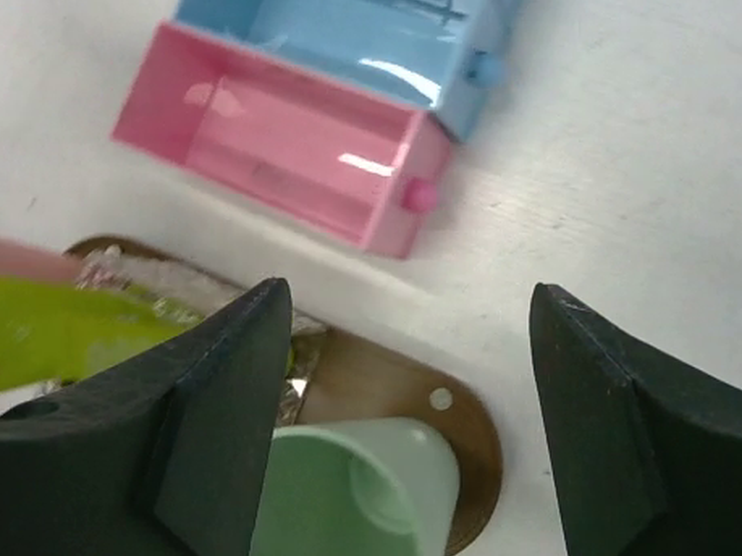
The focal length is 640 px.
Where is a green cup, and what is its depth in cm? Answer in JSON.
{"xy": [356, 506], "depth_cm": 33.1}
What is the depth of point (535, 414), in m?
0.343
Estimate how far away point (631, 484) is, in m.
0.081
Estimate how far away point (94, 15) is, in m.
0.455
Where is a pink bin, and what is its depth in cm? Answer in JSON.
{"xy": [346, 159], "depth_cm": 38.7}
